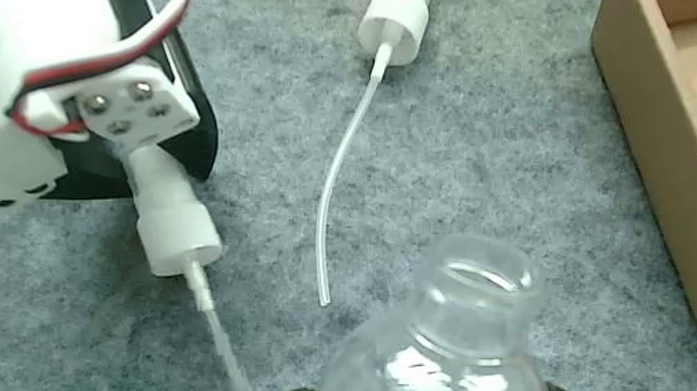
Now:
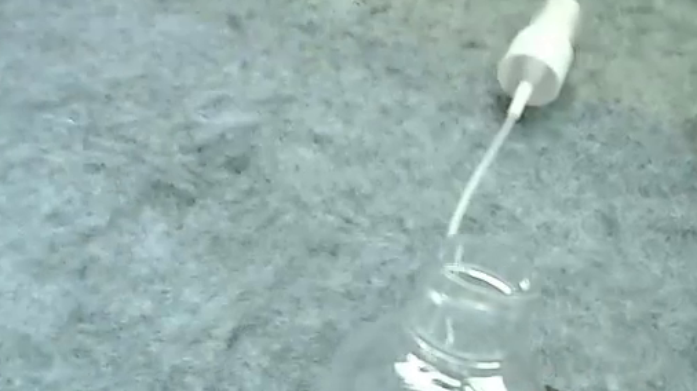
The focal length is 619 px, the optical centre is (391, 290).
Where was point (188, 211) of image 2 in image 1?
[74, 217]
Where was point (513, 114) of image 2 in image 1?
[375, 78]
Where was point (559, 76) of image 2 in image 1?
[416, 35]
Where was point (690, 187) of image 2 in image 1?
[553, 124]
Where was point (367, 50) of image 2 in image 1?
[233, 30]
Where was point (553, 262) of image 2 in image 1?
[429, 214]
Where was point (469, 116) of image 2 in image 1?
[338, 83]
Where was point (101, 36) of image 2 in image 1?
out of view
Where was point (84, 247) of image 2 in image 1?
out of view
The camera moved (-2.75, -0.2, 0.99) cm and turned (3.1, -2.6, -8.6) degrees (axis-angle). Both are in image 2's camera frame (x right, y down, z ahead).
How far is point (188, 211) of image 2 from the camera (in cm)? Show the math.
Same point in image 1: (74, 217)
Lens distortion: small
Corrected for the turn = (74, 217) rotated by (-3.1, 2.6, 8.6) degrees = (122, 209)
Shift in x = 122 - 188 = -66 px
Pixels from centre = 122 - 391 = -269 px
Depth = (focal length · move right - pixels from centre · move ahead) / shift = (619 · (-2.75) - (-269) · 0.99) / (-66) = (-1702.25 - (-266.31)) / (-66) = -1435.94 / (-66) = 21.8 cm
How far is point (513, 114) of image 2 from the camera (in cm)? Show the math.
Same point in image 1: (375, 78)
Lens distortion: small
Corrected for the turn = (375, 78) rotated by (-3.1, 2.6, 8.6) degrees = (432, 117)
Shift in x = 432 - 513 = -81 px
Pixels from centre = 432 - 391 = 41 px
Depth = (focal length · move right - pixels from centre · move ahead) / shift = (619 · (-2.75) - 41 · 0.99) / (-81) = (-1702.25 - 40.59) / (-81) = -1742.84 / (-81) = 21.5 cm
